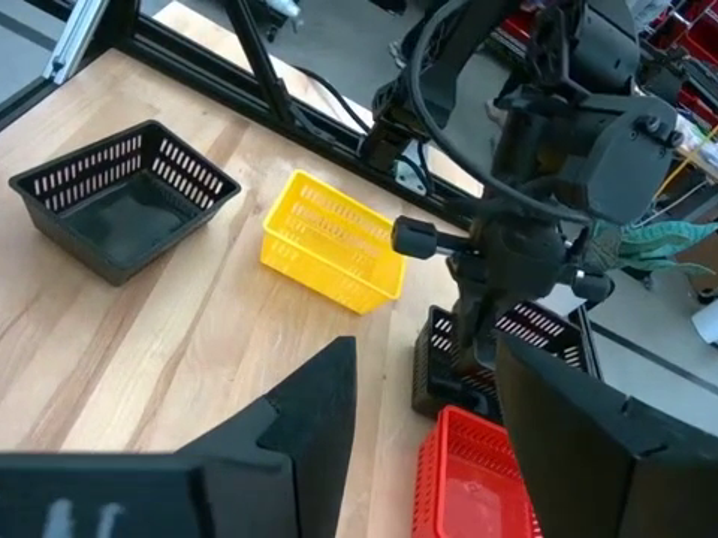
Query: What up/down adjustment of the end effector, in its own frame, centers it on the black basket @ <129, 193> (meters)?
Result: down 0.037
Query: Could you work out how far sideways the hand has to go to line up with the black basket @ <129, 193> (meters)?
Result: left 0.253
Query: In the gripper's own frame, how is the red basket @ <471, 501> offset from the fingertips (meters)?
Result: right 0.076, down 0.297 and forward 0.246
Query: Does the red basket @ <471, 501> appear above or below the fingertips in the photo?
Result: below
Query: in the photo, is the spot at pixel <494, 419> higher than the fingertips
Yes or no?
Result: no
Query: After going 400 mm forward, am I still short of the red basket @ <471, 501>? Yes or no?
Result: no
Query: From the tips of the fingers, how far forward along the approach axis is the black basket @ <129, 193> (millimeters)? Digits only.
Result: 370
